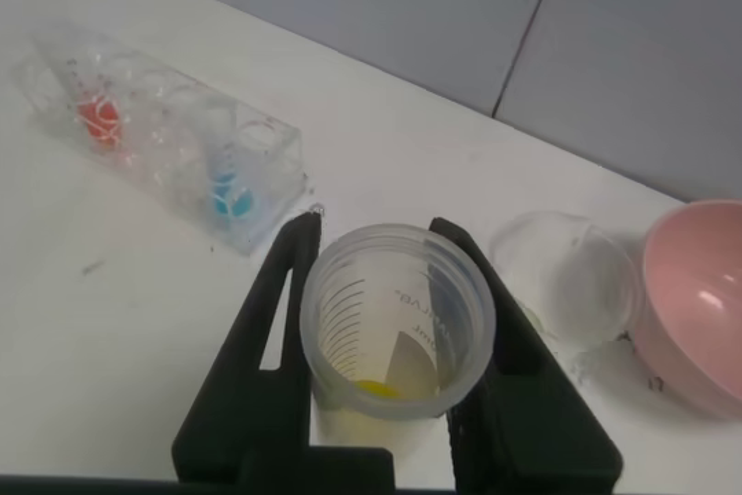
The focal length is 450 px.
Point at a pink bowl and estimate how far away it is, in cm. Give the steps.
Location: (705, 334)
Endpoints: (704, 202), (704, 407)
Span in the image = 407 − 202 = 205 px
True span ≈ 13.7 cm
Depth = focal length × true span / span in the image = 450 × 13.7 / 205 = 30.1 cm
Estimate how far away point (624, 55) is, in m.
0.336
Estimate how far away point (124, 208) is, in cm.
38.8
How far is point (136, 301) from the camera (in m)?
0.341
